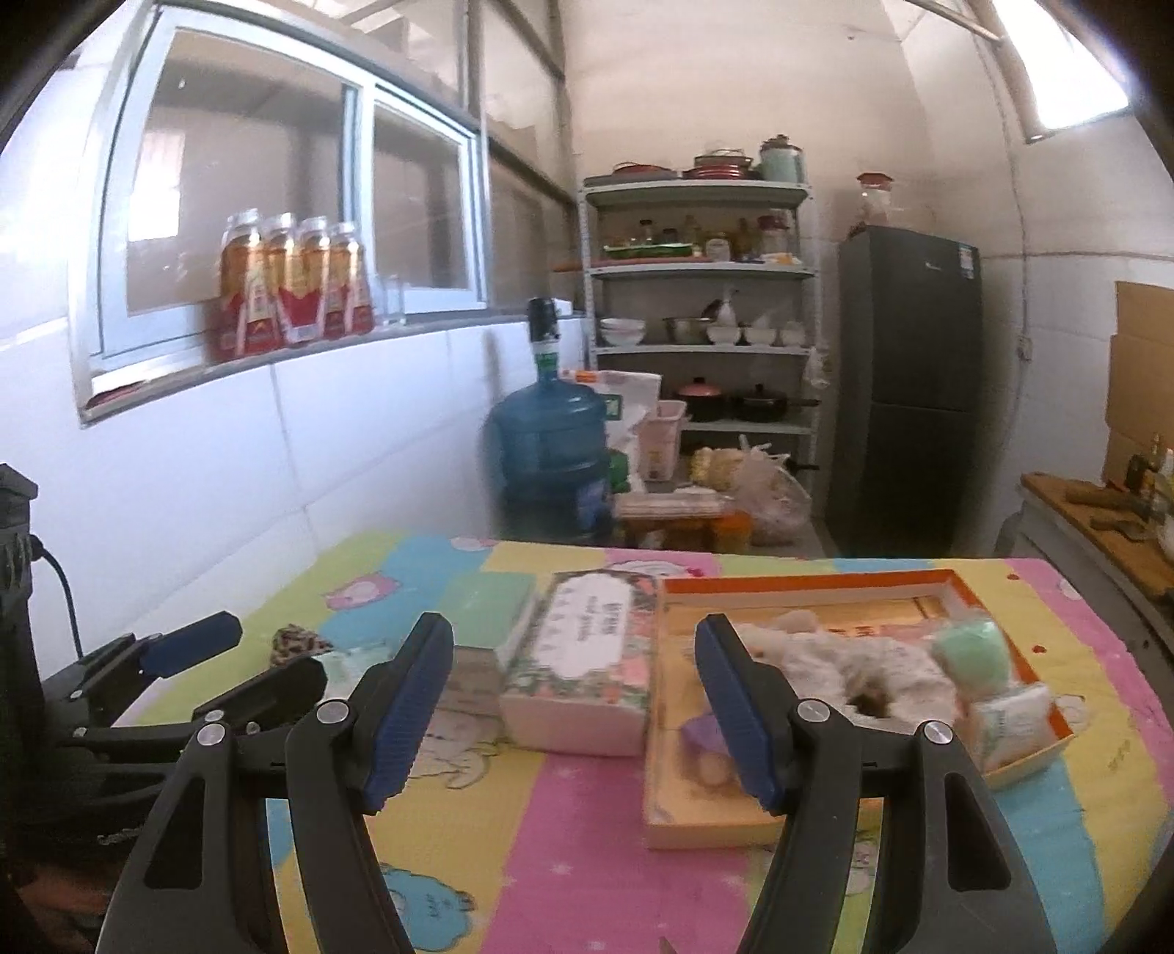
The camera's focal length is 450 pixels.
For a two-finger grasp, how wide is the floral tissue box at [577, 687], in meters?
0.081 meters or so.
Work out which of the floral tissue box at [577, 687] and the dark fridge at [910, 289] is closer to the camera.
The floral tissue box is closer to the camera.
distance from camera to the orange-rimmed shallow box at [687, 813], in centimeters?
Maybe 20.1 centimeters.
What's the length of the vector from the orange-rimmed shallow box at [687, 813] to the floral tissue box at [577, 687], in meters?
Estimated: 0.098 meters.
